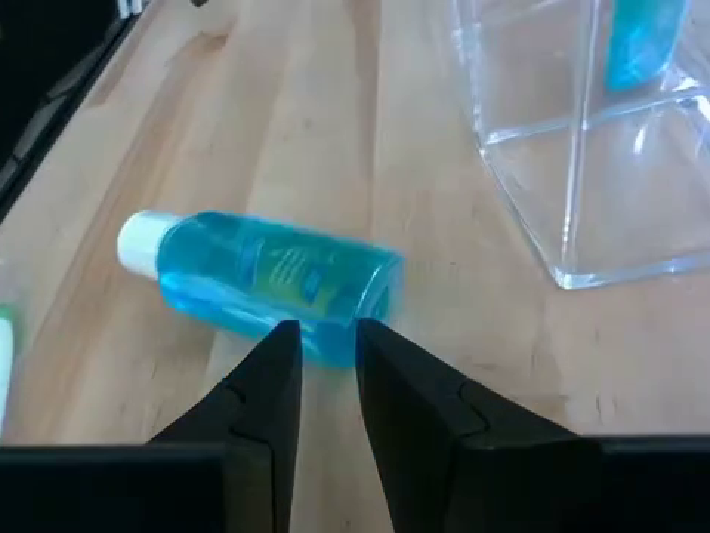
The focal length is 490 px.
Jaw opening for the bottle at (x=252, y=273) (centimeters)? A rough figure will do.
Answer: Around 3 cm, I'd say.
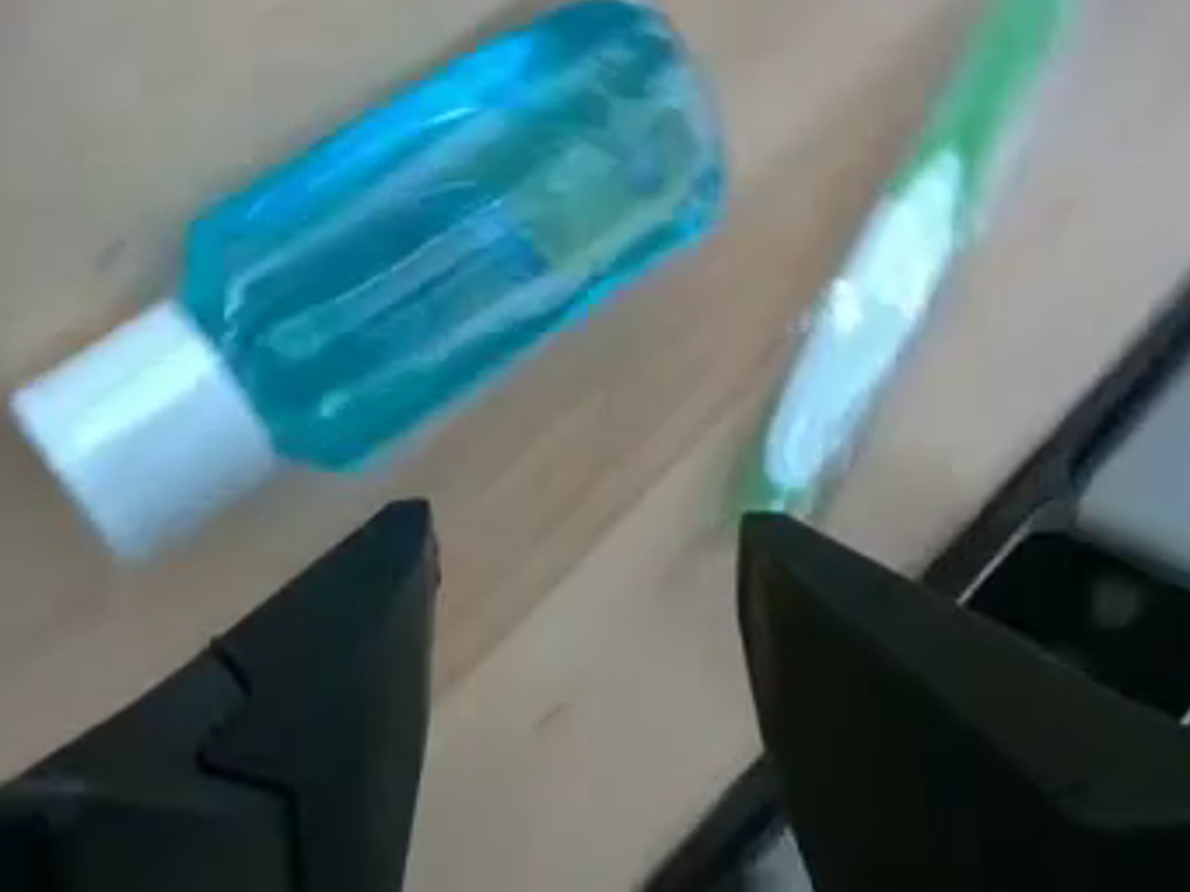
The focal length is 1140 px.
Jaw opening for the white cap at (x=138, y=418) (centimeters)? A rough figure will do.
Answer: Around 2 cm, I'd say.
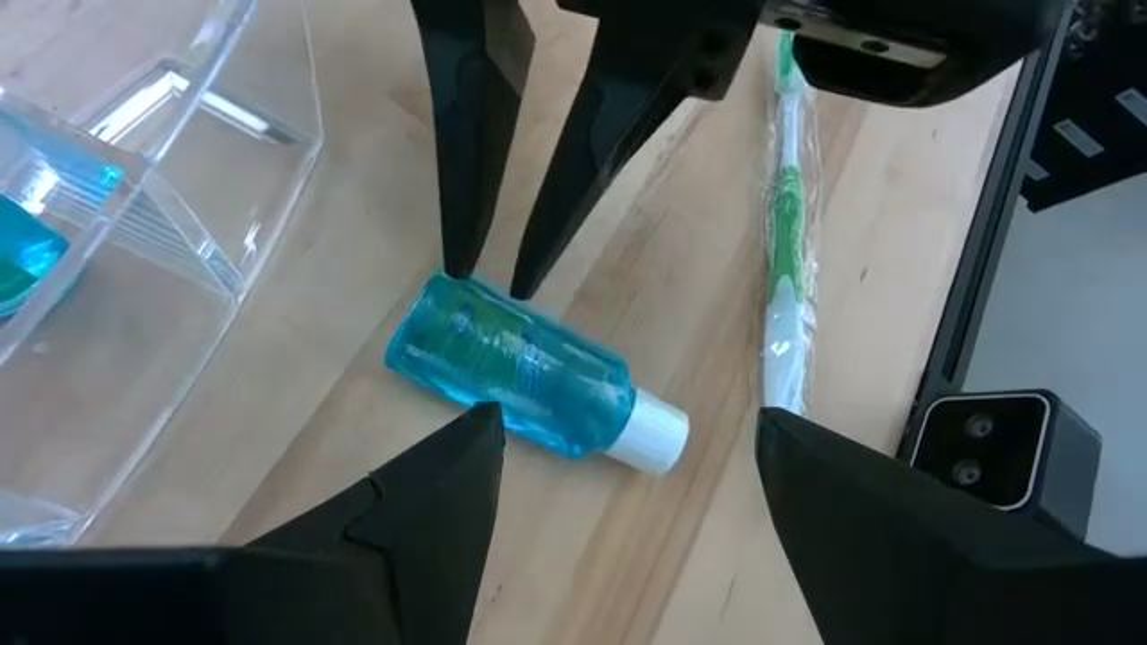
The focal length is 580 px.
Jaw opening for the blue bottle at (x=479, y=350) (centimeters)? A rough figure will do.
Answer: Around 3 cm, I'd say.
